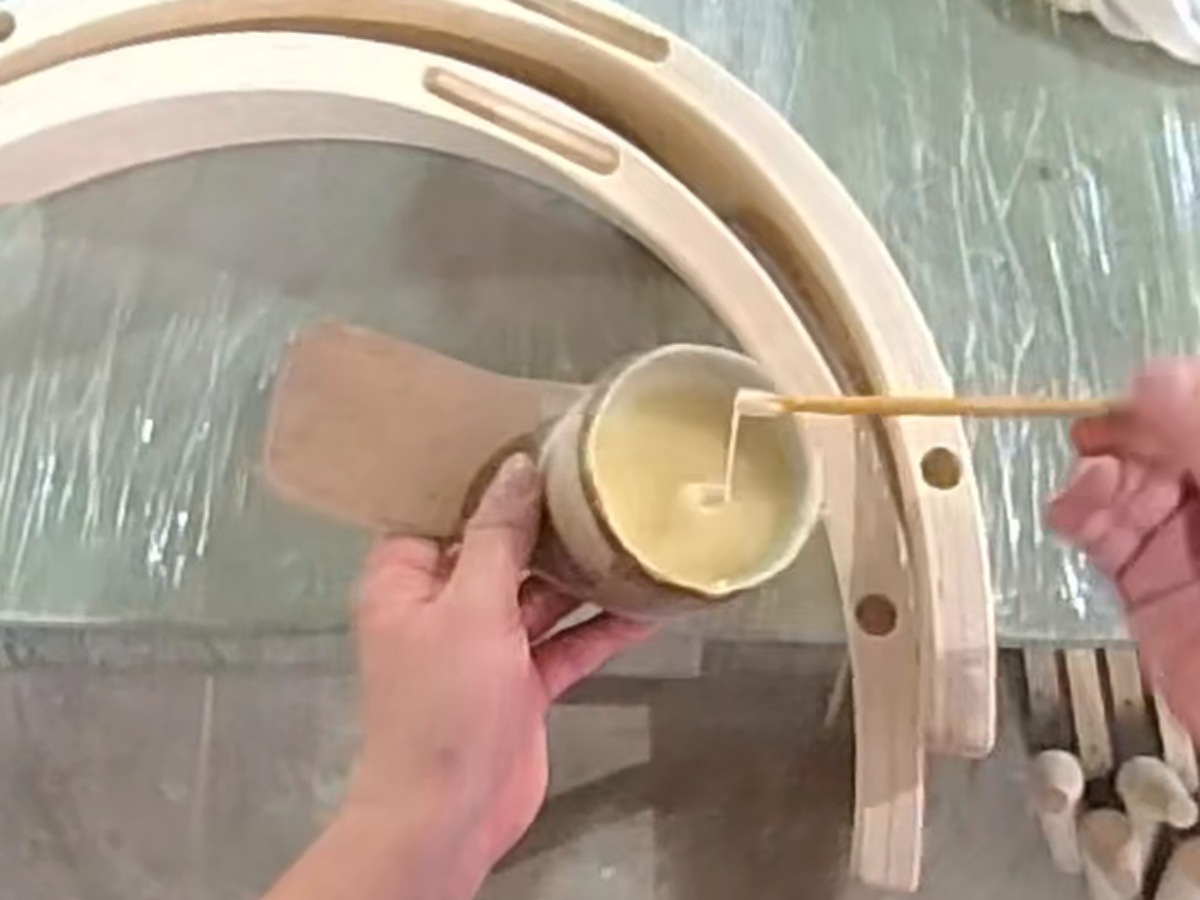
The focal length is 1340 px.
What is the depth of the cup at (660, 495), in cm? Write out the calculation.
Opposite edges: (544, 479), (821, 479)
True size ≈ 8.8 cm
Size in pixels = 821 − 544 = 277 px
Distance from the camera = focal length × true size / size in pixels = 1340 × 8.8 / 277 = 42.6 cm
